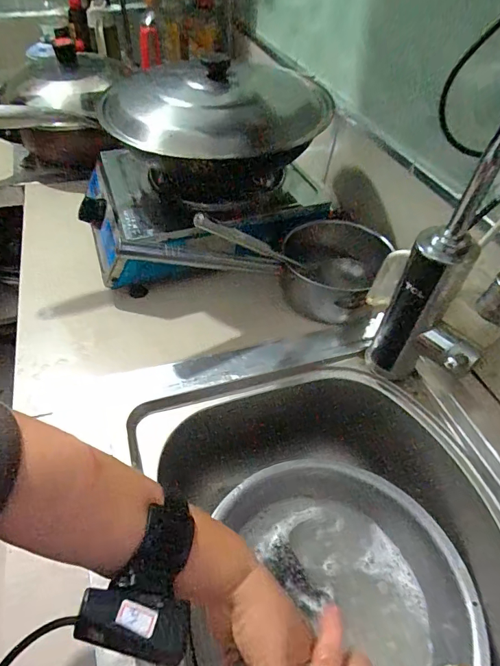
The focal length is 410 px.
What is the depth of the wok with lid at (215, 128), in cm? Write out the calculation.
Edges: (97, 114), (333, 114)
Physical size ~ 35.4 cm
Size in pixels = 333 - 97 = 236 px
Distance = focal length * physical size / size in pixels = 410 * 35.4 / 236 = 61.5 cm
